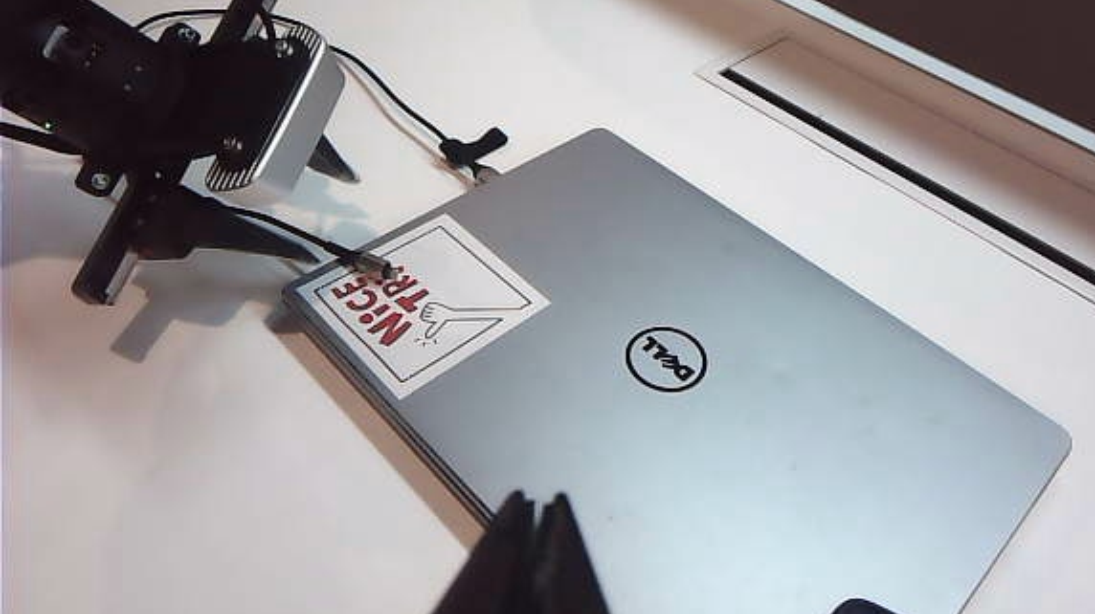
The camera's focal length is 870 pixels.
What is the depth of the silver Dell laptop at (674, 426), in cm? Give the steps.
Real span ≈ 32.0 cm
Edges: (387, 237), (956, 612)
Apparent span = √((956 − 387)² + (612 − 237)²) = 681 px
Depth = focal length × real span / apparent span = 870 × 32.0 / 681 = 40.9 cm
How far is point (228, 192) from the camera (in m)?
0.334
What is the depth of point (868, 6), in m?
0.708
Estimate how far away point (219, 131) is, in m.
0.342
